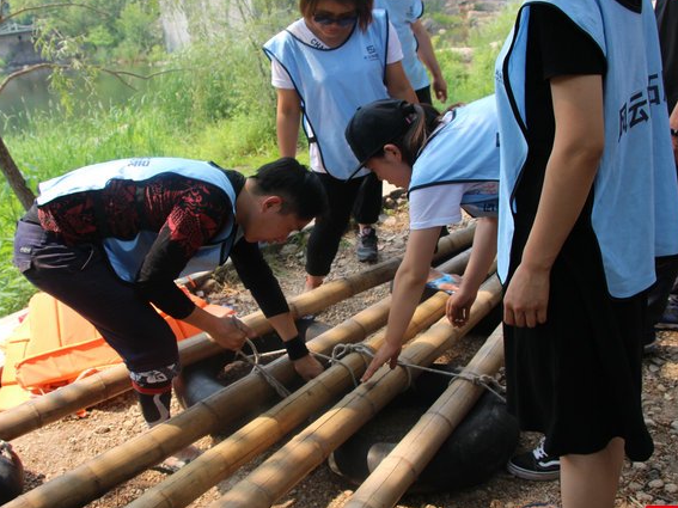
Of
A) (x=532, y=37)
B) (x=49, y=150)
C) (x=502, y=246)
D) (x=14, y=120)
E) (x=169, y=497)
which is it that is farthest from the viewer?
(x=14, y=120)

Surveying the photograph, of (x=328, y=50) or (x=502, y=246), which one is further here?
(x=328, y=50)

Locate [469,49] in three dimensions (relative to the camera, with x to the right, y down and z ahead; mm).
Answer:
(2536, -3992, 13514)

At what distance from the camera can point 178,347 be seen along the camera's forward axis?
290cm

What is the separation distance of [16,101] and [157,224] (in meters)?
18.7

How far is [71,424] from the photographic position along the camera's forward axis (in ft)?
9.99

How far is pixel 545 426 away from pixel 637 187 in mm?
558

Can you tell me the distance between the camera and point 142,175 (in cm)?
235

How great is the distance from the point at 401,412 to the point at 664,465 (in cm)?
98

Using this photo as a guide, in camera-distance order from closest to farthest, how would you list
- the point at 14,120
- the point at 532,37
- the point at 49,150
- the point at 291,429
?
the point at 532,37
the point at 291,429
the point at 49,150
the point at 14,120

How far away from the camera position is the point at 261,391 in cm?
267

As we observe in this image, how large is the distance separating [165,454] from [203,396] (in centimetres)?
52

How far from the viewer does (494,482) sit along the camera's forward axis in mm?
2411

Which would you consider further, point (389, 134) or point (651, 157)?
point (389, 134)

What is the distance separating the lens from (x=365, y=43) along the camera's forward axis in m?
3.39

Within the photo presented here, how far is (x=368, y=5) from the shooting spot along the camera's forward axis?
3204 millimetres

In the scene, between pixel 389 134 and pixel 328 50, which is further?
pixel 328 50

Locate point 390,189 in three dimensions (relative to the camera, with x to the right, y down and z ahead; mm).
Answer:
(415, -524, 5576)

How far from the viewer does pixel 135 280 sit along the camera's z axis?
96.2 inches

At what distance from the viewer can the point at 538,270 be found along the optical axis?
1.41m

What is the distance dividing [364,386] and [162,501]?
85cm

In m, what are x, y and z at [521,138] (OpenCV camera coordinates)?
(0.37, -0.23, 1.40)

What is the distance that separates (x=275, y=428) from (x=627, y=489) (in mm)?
1183
